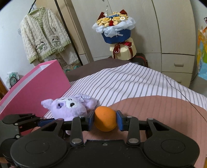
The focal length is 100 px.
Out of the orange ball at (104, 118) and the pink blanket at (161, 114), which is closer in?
the orange ball
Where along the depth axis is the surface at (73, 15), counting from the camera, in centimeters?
85.1 centimeters
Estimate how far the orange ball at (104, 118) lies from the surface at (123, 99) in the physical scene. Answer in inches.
3.9 inches
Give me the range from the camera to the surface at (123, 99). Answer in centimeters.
21.5 centimeters
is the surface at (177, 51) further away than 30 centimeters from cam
yes
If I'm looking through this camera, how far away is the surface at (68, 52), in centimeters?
113.2 centimeters
